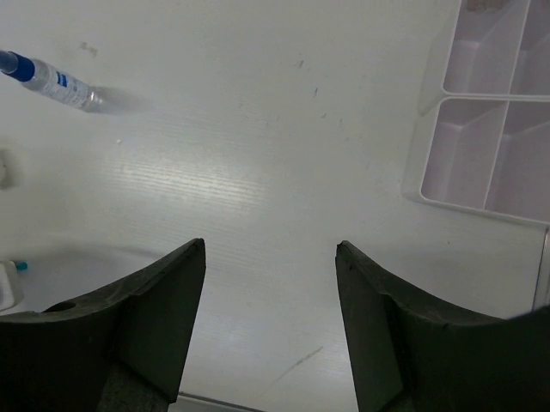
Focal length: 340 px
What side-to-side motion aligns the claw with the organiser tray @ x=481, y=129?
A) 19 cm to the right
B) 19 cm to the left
A) 19 cm to the right
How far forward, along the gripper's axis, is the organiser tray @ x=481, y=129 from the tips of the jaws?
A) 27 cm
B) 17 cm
B) 17 cm
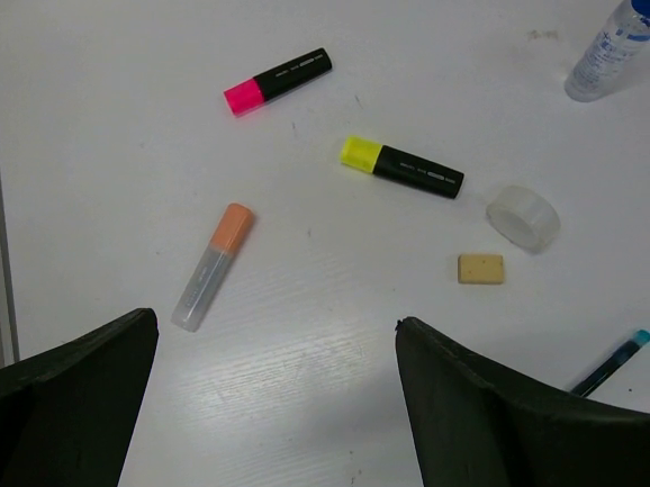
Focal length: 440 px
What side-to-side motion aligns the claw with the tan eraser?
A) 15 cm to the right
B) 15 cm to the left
A) 15 cm to the right
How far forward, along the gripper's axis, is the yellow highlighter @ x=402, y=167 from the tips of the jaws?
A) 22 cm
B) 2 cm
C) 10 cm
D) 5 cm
A) 22 cm
